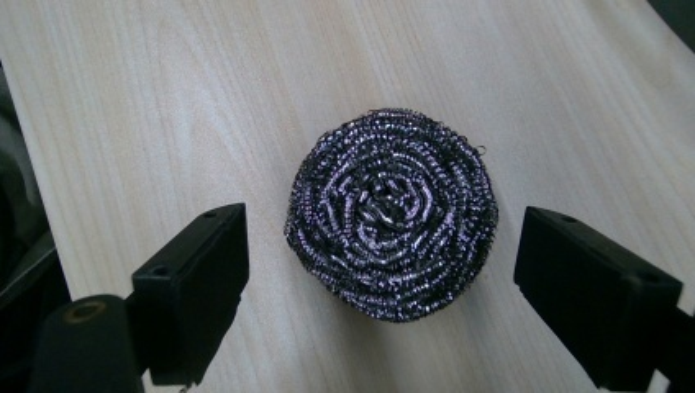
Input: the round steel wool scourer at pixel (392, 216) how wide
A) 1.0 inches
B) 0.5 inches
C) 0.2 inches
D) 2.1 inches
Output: D)
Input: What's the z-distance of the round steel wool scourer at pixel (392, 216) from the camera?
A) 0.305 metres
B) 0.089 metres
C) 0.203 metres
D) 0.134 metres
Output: B)
